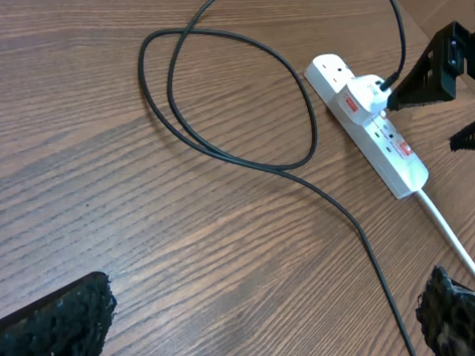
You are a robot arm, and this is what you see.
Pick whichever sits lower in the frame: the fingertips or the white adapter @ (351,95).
the fingertips

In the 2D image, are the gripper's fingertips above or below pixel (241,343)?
above

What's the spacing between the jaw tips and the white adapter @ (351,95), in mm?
313 millimetres

